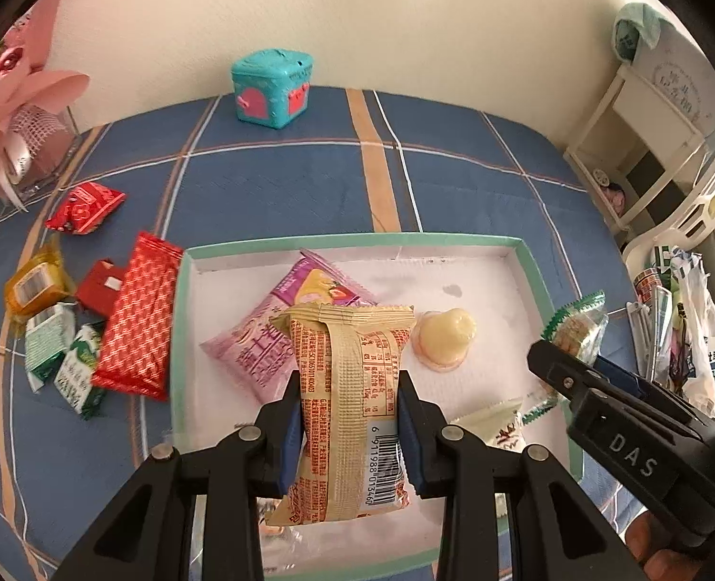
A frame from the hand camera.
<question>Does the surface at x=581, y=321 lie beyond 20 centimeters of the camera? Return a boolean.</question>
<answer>false</answer>
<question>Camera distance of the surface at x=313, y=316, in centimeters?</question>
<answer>10.9 centimeters</answer>
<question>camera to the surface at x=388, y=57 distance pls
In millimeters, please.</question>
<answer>336 millimeters</answer>
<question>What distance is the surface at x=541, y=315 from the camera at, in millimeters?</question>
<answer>228 millimeters</answer>
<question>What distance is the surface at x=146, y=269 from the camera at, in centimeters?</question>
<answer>17.5 centimeters</answer>
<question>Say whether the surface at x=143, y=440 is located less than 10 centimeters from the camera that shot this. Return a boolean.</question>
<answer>false</answer>
